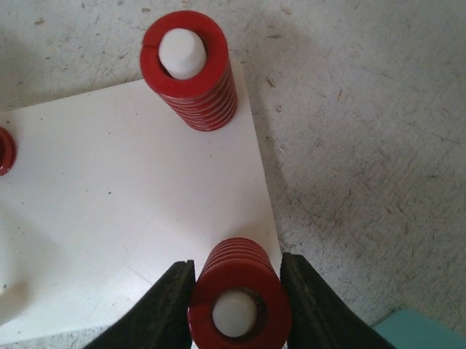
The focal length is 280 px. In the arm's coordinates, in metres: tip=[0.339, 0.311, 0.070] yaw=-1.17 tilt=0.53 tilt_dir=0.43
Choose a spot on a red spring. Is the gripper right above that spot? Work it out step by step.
Red spring: pixel (237, 265)
Spot straight below the gripper: (233, 270)
Offset right in the image ≈ 0.002 m
Offset up in the image ≈ 0.005 m
Image right, in the arm's axes = (cos(yaw), sin(yaw)) = (cos(-1.17), sin(-1.17)) = (0.390, -0.921)
Image up, in the arm's axes = (-sin(yaw), cos(yaw)) = (0.921, 0.390)
Move = offset right × image right + offset up × image up = 0.002 × (0.390, -0.921) + 0.005 × (0.921, 0.390) = (0.005, 0.000) m
New position = tip + move = (0.339, 0.311) + (0.005, 0.000) = (0.344, 0.311) m
Length of the move = √(0.005² + 0.000²) = 0.005 m
Lined up (within 0.02 m)? 0.005 < 0.02, so yes
